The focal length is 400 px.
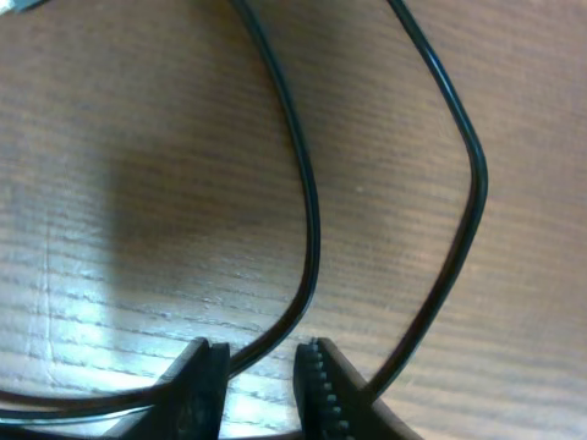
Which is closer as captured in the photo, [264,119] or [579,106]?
[264,119]

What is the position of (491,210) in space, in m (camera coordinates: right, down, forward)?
(0.076, -0.004, 0.161)

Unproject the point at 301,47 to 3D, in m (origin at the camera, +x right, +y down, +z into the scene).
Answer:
(0.002, -0.058, 0.134)

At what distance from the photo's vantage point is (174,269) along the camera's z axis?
129mm

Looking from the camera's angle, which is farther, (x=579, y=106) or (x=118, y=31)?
(x=579, y=106)

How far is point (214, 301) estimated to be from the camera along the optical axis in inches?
5.27

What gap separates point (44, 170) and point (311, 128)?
0.087 meters

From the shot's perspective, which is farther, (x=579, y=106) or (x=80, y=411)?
(x=579, y=106)

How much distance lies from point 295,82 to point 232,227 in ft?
0.175

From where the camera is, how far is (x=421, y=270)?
15.5 centimetres

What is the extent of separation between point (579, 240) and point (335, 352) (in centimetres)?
11.4

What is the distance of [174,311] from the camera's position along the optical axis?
130 millimetres

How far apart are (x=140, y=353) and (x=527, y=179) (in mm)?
160

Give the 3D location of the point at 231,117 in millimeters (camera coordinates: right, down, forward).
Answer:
(-21, -34, 130)

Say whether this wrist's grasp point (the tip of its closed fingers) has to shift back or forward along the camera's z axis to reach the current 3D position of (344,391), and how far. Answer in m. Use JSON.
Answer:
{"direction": "back", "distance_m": 0.027}

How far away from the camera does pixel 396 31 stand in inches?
5.63

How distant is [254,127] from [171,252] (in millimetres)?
50

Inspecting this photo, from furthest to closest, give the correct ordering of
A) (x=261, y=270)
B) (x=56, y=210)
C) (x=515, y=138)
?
(x=515, y=138) → (x=261, y=270) → (x=56, y=210)

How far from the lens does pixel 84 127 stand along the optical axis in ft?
0.385

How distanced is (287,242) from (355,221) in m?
0.026

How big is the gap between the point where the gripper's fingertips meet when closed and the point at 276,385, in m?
0.055

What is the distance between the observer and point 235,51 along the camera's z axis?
0.128 m

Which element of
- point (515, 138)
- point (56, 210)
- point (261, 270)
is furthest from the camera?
point (515, 138)

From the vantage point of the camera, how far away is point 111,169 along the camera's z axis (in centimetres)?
12.1

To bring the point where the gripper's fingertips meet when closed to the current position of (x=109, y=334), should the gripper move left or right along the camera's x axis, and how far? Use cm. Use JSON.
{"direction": "left", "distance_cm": 5.2}

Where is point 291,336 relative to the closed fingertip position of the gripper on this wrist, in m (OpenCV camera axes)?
(0.008, 0.008, 0.048)

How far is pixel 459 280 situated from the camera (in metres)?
0.160
